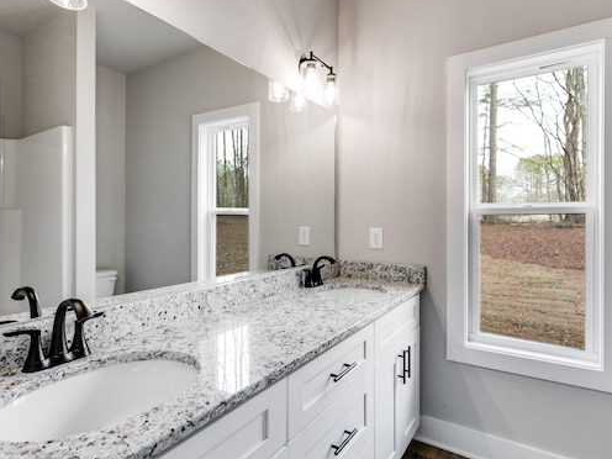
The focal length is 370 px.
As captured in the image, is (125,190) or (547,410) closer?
(125,190)

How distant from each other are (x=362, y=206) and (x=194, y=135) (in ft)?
3.79

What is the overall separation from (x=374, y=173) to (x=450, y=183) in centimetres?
44

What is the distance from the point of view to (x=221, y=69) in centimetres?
155

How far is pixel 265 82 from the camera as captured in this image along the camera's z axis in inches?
71.0

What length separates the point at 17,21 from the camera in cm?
90

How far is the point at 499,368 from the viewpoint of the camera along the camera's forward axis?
1876 millimetres

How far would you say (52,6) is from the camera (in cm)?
98

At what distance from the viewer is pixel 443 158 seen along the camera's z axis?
79.2 inches

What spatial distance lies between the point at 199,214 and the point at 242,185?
31 centimetres

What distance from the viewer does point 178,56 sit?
1360 mm

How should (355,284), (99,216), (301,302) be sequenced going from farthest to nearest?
(355,284)
(301,302)
(99,216)

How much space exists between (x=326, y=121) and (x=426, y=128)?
59 cm

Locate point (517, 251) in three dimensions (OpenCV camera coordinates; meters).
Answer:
(1.07, 0.11, 1.92)

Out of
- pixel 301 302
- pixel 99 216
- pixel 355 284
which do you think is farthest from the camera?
pixel 355 284

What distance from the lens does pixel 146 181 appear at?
124cm

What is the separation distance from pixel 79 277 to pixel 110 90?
569mm

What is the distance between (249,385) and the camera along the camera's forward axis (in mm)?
792

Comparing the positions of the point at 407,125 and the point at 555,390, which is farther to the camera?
the point at 407,125

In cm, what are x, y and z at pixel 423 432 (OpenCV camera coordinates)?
(65, 112, 208)

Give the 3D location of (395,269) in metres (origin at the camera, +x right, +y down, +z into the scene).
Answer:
(0.50, 0.23, 2.14)

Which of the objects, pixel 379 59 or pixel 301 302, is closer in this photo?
pixel 301 302

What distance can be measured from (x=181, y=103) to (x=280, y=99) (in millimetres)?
630
